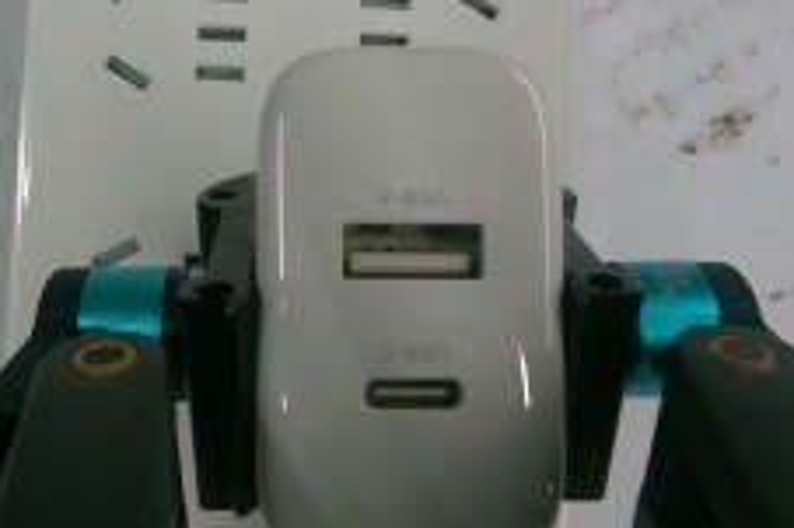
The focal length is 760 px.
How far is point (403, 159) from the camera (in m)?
0.083
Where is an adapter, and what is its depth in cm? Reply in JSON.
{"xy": [407, 236], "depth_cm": 8.2}
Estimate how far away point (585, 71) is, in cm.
14.9
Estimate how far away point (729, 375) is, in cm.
7.0
